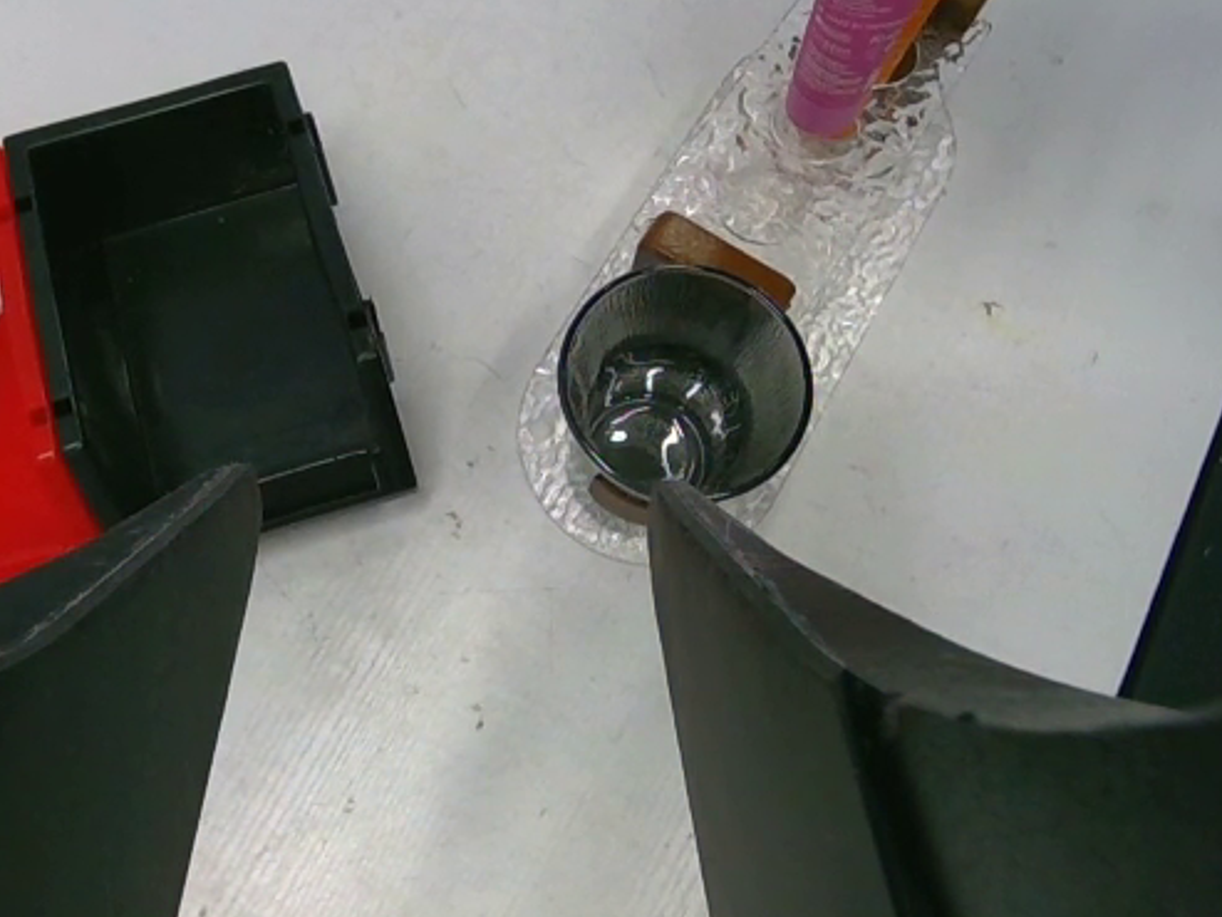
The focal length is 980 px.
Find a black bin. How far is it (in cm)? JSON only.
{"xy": [214, 338], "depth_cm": 44.6}
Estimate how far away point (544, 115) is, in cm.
48.4
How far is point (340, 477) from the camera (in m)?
0.383
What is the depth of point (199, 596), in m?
0.122
